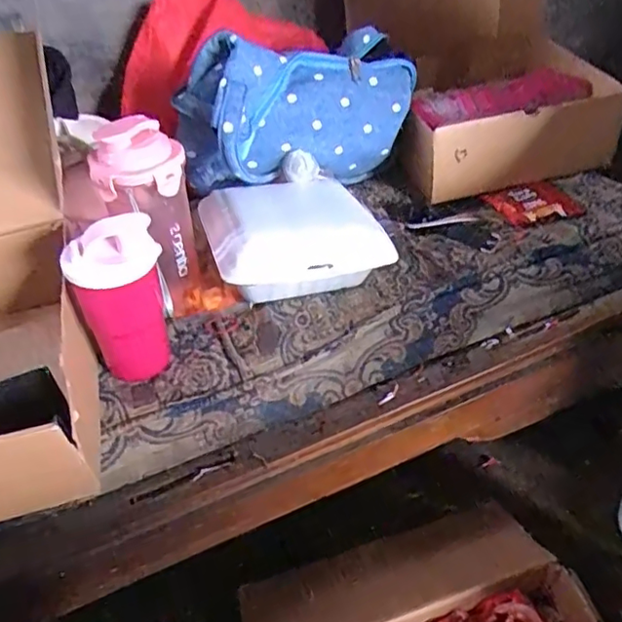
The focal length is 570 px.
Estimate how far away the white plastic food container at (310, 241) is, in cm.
62.5
